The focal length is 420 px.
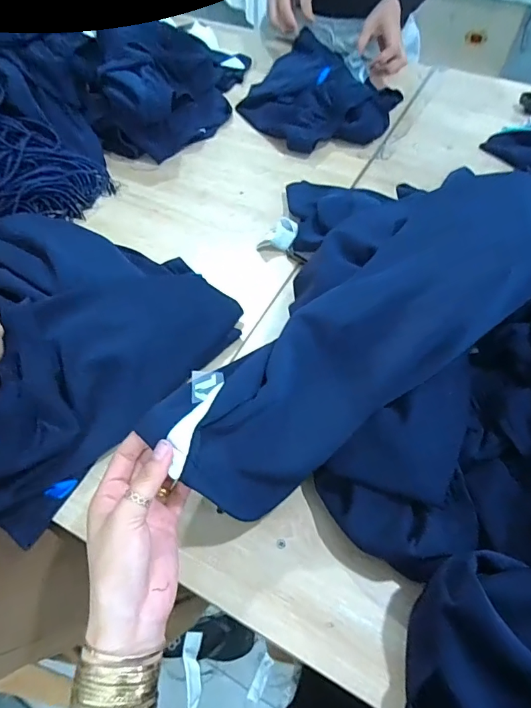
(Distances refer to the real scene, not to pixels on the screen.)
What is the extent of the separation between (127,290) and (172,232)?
0.609ft

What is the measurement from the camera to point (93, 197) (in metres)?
0.696

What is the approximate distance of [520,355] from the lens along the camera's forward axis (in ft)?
1.274

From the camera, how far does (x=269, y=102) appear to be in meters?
0.846

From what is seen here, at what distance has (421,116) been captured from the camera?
86.7 centimetres

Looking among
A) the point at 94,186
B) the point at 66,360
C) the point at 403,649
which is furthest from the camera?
the point at 94,186

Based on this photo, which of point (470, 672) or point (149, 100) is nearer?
point (470, 672)

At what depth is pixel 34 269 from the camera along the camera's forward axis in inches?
19.90

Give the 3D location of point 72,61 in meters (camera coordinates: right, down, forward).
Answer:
(-0.323, -0.490, 0.709)

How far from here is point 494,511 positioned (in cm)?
36.8

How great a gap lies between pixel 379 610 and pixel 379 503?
0.090m

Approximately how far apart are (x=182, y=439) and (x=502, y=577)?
262mm

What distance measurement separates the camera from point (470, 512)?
0.372 m

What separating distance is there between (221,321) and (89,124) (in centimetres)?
50.4

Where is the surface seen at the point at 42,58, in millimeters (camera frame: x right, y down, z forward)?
(-363, -481, 690)

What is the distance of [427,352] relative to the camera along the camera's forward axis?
1.165ft

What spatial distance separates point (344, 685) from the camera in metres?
0.339

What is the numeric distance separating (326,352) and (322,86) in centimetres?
68.7

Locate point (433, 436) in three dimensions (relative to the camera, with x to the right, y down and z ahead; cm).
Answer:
(15.1, 7.4, 37.9)

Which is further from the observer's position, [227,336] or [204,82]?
[204,82]

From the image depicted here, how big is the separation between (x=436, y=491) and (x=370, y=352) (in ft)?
0.438

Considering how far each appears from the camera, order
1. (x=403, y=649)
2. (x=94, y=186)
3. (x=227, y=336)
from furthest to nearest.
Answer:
(x=94, y=186) > (x=227, y=336) > (x=403, y=649)

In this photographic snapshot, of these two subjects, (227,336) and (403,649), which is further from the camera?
(227,336)
